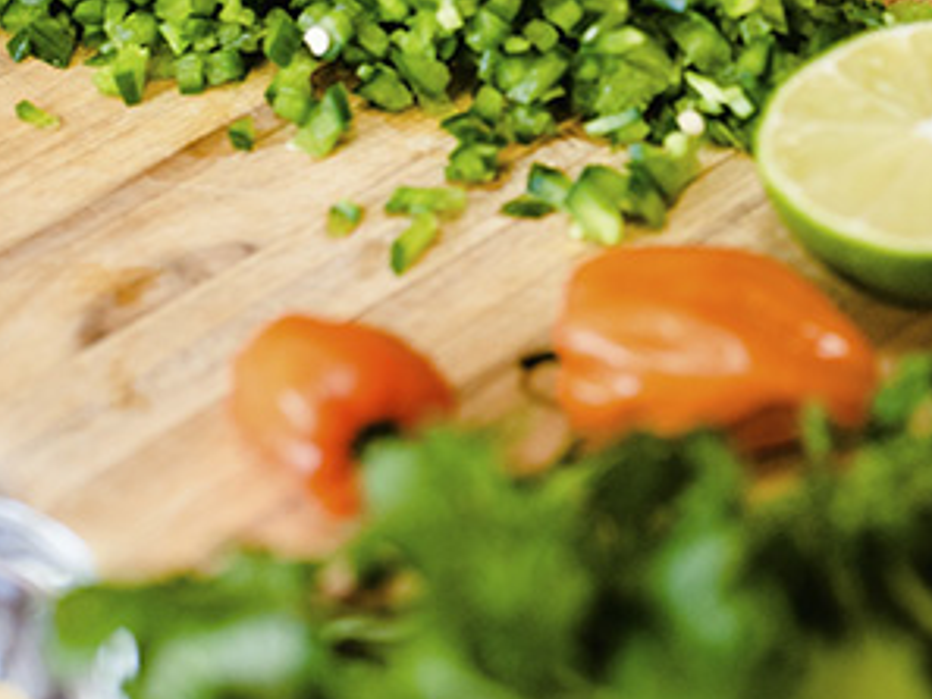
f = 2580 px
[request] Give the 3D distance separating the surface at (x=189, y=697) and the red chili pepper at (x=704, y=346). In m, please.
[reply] 0.089 m
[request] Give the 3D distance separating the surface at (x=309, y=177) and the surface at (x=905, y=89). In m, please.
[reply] 0.102 m
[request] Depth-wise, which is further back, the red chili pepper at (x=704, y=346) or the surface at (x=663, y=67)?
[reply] the surface at (x=663, y=67)
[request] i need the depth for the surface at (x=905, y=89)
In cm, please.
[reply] 39.0 cm
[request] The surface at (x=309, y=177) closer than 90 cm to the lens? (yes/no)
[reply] yes
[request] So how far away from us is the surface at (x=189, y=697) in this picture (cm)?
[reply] 30.8 cm
